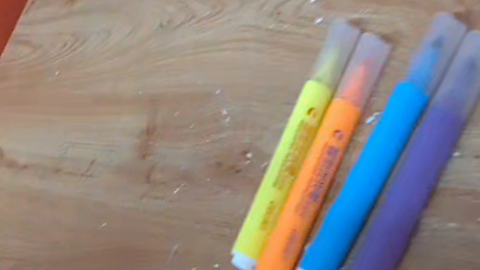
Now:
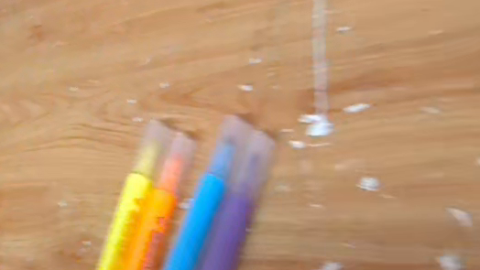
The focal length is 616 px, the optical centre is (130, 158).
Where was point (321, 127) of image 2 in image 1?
out of view
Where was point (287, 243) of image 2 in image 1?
out of view
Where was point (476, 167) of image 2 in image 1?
out of view
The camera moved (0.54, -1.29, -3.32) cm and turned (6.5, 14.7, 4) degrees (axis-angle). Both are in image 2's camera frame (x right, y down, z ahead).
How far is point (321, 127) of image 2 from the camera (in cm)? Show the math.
In image 1: out of view, so can't triangulate
Depth by eye ≈ 32.5 cm
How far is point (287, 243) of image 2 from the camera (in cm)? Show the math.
In image 1: out of view, so can't triangulate
Depth by eye ≈ 30.6 cm
